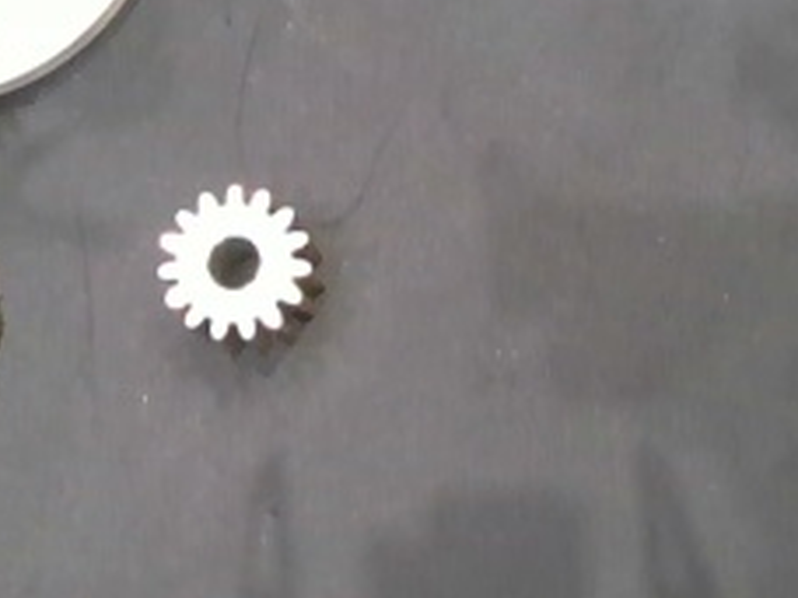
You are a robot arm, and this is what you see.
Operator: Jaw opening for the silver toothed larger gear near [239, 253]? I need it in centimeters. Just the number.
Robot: 3.9
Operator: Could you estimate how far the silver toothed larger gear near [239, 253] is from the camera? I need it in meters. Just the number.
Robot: 0.311
